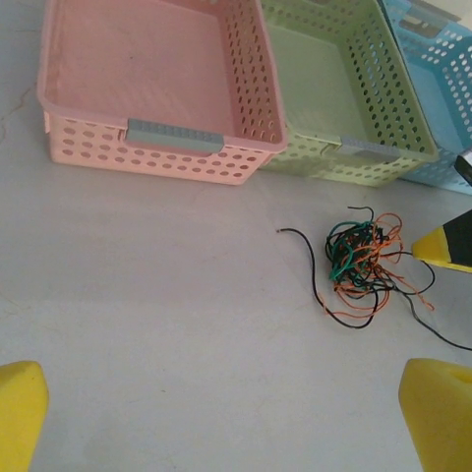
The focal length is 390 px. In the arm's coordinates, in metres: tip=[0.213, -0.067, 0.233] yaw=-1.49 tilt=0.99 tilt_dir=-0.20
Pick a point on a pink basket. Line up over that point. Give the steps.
Pink basket: pixel (160, 88)
Where the gripper would land: (102, 419)
Error right in the image ≈ 0.018 m
Error up in the image ≈ 0.333 m
Image right, in the arm's axes = (cos(yaw), sin(yaw)) = (cos(-1.49), sin(-1.49)) = (0.081, -0.997)
Image up, in the arm's axes = (-sin(yaw), cos(yaw)) = (0.997, 0.081)
Move = error right × image right + error up × image up = 0.018 × (0.081, -0.997) + 0.333 × (0.997, 0.081) = (0.333, 0.009) m
Target = tip + move = (0.213, -0.067) + (0.333, 0.009) = (0.546, -0.058) m
Distance to move = √(0.333² + 0.009²) = 0.333 m
Already lined up (within 0.02 m)? 0.333 ≥ 0.02, so no
